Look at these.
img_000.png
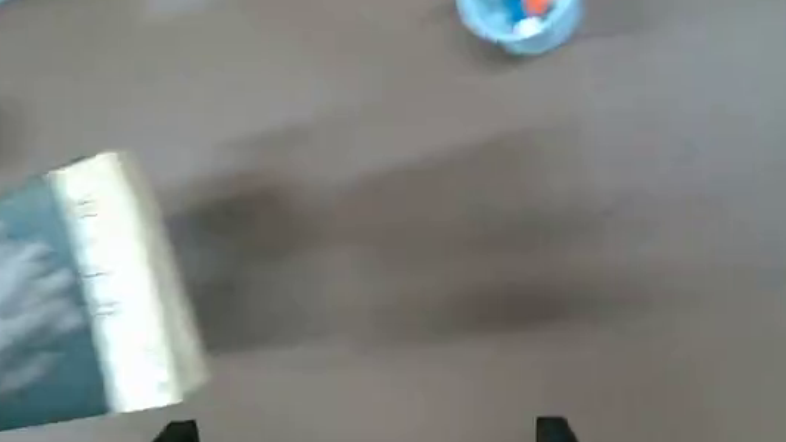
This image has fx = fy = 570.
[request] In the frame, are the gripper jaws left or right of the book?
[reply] Right
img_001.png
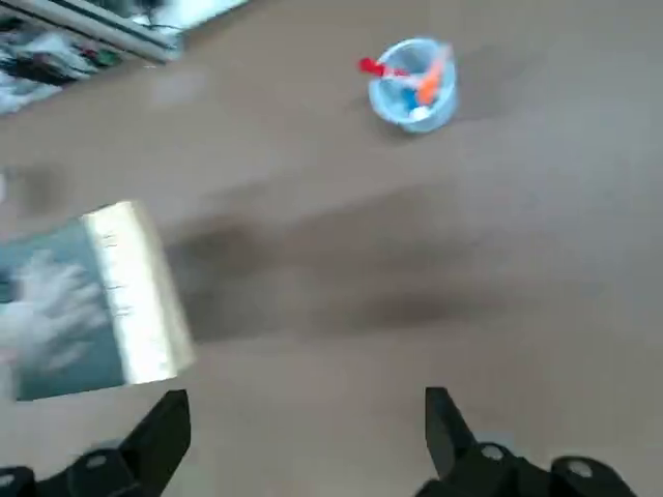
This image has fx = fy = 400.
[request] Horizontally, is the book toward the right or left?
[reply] Left
